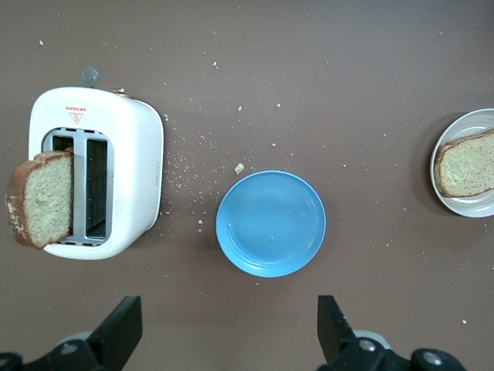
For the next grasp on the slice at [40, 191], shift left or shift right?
Left!

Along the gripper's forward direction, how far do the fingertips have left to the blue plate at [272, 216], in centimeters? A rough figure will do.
About 39 cm.

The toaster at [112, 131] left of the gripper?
yep

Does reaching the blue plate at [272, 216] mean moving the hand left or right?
Right, I think.

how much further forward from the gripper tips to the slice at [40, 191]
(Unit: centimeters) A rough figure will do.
Something like 17 cm.

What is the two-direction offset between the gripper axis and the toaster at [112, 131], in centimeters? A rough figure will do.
Shift 16 cm left and 12 cm up.

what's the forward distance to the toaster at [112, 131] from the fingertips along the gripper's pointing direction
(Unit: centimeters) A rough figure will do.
Close to 21 cm.

